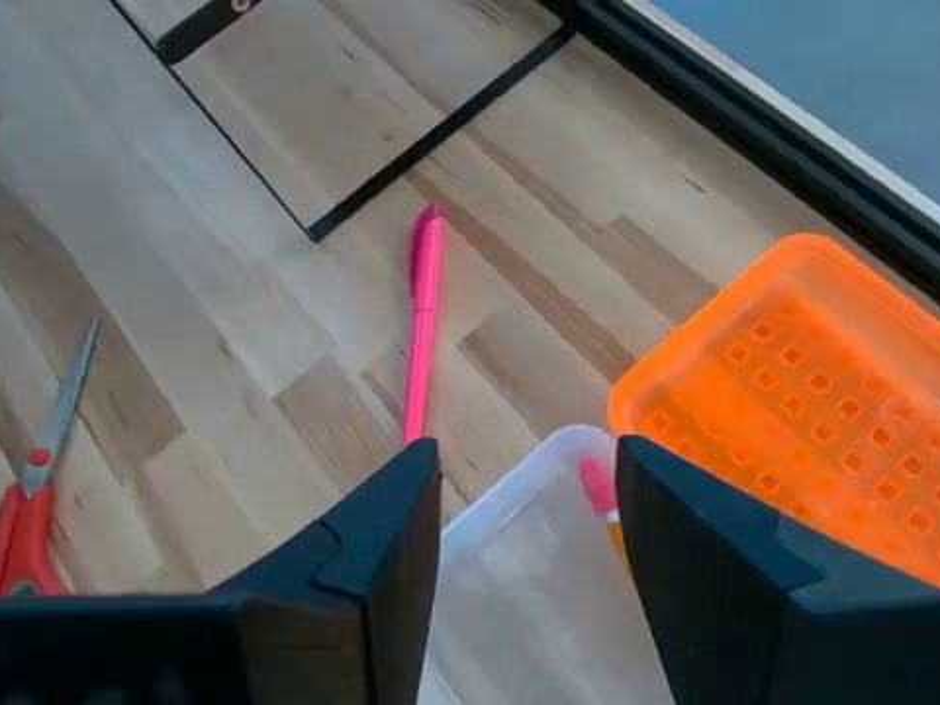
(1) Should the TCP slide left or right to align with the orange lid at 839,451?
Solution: Right
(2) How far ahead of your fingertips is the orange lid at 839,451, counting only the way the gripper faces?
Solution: 15.9 cm
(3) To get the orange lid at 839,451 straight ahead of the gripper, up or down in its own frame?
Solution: Down
